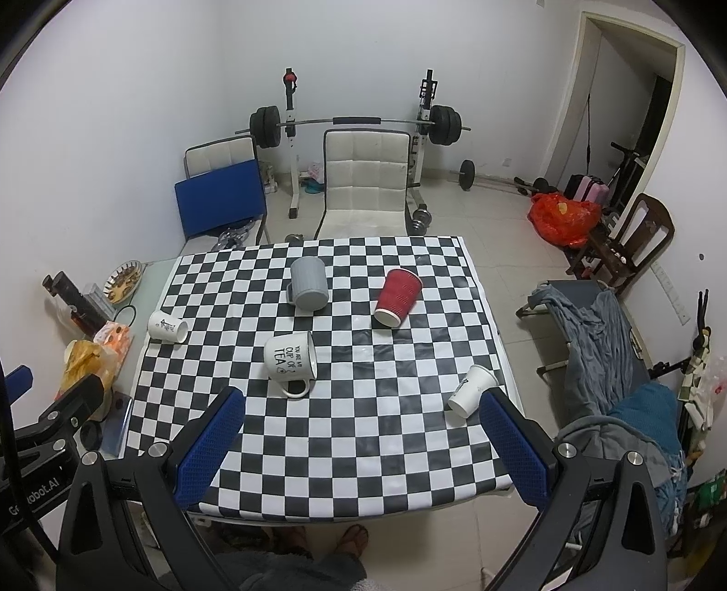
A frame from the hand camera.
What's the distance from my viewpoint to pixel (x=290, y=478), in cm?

42.4

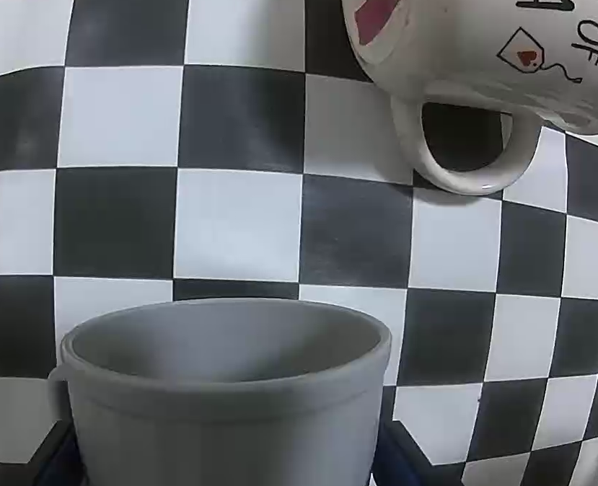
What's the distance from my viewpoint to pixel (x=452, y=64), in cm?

9.6

